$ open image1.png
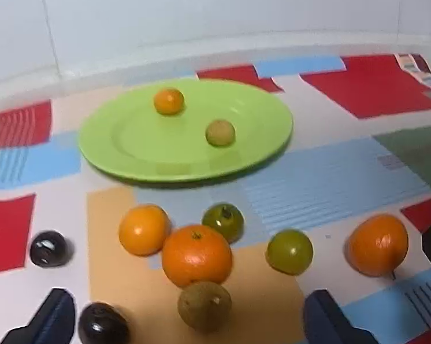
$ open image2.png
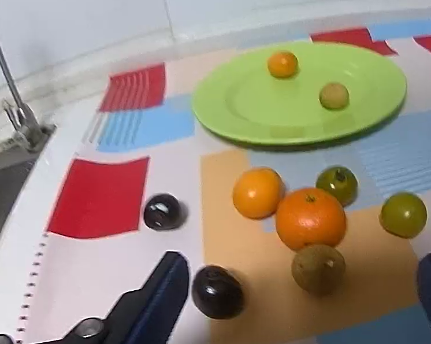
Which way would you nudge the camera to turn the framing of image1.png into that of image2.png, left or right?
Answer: left
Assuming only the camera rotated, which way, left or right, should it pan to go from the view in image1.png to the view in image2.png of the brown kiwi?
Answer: left
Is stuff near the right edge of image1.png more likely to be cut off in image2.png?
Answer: yes
